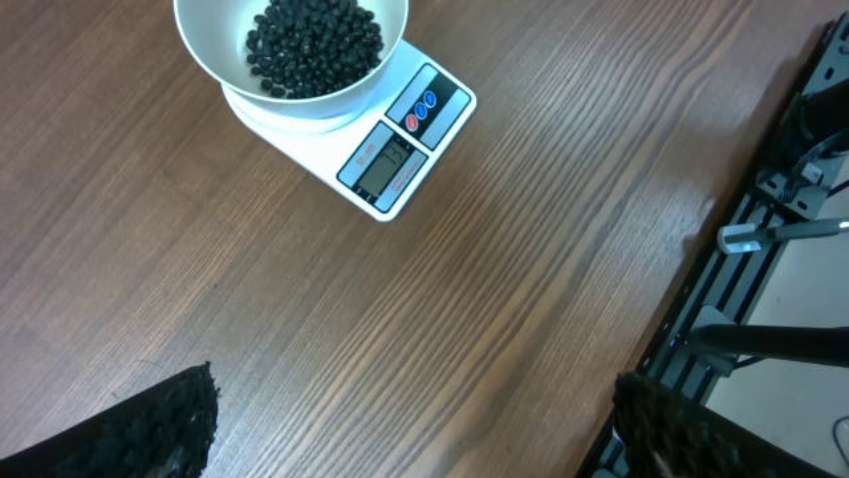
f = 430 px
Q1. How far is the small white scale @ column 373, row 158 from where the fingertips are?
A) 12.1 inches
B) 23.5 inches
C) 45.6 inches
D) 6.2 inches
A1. A)

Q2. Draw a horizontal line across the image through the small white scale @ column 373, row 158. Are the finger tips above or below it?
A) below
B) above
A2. A)

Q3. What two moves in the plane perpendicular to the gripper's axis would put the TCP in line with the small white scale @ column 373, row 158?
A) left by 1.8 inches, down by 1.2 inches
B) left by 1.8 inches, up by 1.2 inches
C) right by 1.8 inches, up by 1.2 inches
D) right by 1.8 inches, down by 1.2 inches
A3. A)

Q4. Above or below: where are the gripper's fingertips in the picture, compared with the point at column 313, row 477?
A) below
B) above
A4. B)

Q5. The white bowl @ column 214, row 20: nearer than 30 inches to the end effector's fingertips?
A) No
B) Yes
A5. B)

